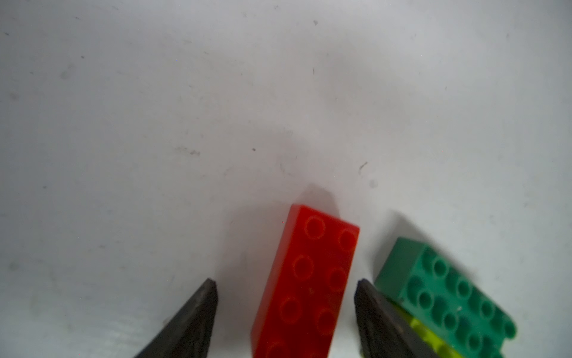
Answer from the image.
For alignment with the red oblong studded plastic brick at column 298, row 310, what lateral step should the arm take? Use a full sentence. The lateral offset of the red oblong studded plastic brick at column 298, row 310 from the gripper fingertips is 0.006 m to the right.
